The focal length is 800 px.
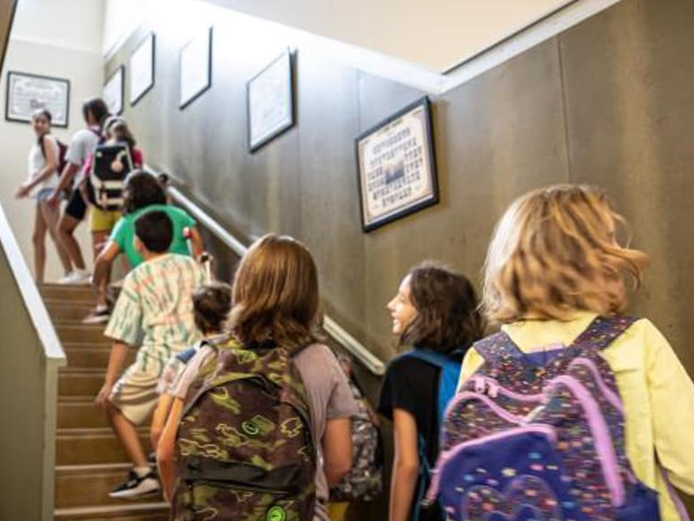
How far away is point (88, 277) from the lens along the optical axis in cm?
673

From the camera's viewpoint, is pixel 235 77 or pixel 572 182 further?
pixel 235 77

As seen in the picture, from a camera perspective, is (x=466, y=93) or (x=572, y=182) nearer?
(x=572, y=182)

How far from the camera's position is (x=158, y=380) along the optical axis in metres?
3.75

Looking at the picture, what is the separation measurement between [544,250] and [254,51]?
15.8 feet

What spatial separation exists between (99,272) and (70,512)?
2.05 meters

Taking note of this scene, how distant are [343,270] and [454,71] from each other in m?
1.30

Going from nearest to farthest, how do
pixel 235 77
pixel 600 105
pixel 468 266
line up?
1. pixel 600 105
2. pixel 468 266
3. pixel 235 77

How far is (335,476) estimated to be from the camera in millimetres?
2009

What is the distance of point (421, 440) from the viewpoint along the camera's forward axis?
222 cm

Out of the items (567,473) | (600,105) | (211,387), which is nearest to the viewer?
(567,473)

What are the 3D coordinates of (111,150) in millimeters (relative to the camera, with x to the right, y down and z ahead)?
(-1644, -767, 5717)

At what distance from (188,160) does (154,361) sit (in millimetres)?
3720

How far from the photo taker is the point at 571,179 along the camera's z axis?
2.92 meters

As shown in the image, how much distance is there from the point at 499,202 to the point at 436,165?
489 mm

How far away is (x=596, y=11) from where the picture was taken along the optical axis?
2856mm

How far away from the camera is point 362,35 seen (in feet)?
14.2

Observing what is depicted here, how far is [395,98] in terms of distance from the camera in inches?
160

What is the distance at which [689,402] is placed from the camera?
1.22m

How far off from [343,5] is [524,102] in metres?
1.73

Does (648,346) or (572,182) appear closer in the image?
(648,346)

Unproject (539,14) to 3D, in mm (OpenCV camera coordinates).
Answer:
(747, -957, 3100)

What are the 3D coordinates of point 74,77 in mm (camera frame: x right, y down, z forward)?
(-3177, -2135, 9590)
